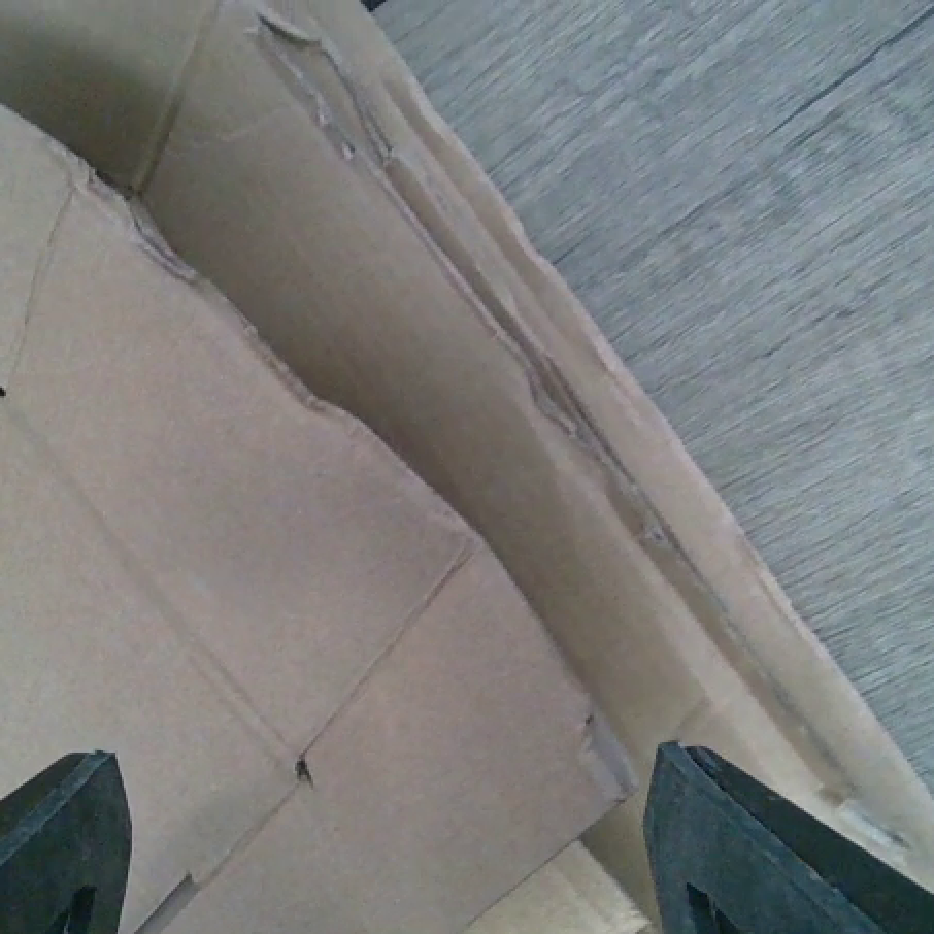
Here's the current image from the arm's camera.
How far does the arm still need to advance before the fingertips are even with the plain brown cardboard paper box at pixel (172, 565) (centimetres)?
6

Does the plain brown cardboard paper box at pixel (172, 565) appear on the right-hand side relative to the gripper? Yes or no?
No.

